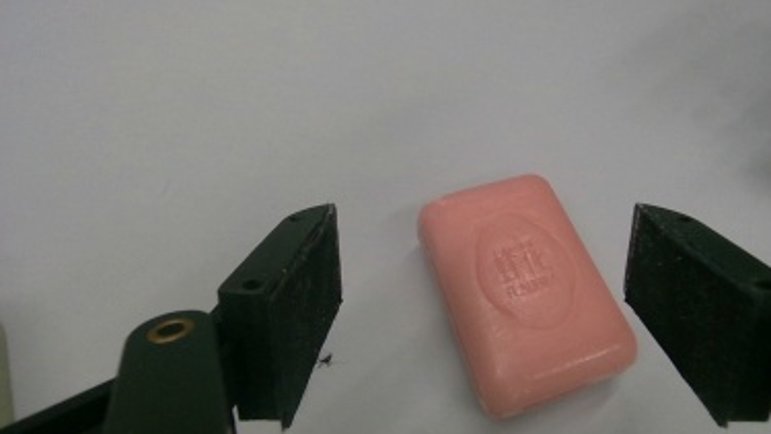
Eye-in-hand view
What's the depth to the pink soap bar?
A. 7 cm
B. 3 cm
C. 14 cm
D. 28 cm
C

Measure the pink soap bar for me, longest side.
A. 4 cm
B. 15 cm
C. 2 cm
D. 7 cm
D

What width must the gripper clear to close on the pink soap bar?
A. 5 cm
B. 3 cm
A

